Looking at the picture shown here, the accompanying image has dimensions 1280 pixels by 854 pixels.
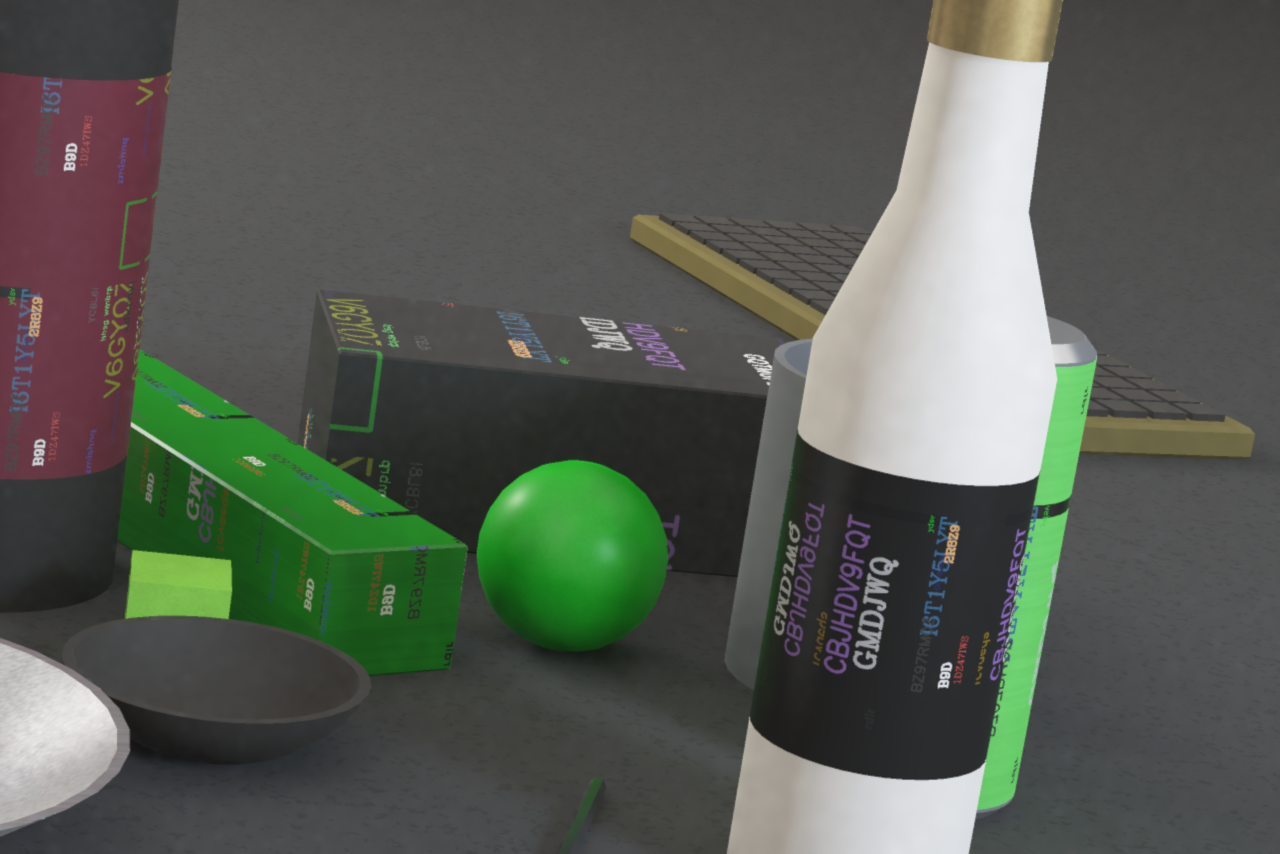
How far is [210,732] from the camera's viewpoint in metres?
0.808

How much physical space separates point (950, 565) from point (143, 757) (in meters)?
0.217

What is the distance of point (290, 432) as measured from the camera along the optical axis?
3.788 ft

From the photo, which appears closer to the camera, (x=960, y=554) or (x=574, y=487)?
(x=960, y=554)

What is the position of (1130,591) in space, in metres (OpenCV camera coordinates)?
(0.170, 0.057, 1.118)

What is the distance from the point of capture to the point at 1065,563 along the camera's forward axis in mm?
1140

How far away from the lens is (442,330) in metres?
1.068

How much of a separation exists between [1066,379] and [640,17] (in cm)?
164.6

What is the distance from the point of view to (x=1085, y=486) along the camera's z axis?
4.107 ft

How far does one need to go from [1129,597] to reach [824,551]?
360mm

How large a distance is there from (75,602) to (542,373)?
0.177 meters

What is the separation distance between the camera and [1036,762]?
3.048 ft

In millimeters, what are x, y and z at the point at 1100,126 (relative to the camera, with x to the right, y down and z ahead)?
(322, -210, 2250)

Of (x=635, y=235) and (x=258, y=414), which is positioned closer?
(x=258, y=414)

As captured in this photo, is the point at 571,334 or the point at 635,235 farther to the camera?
the point at 635,235

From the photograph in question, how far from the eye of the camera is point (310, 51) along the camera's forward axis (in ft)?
6.692

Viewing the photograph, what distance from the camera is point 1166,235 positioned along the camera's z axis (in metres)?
1.848

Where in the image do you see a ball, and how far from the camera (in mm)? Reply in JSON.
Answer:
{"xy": [572, 556], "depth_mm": 931}
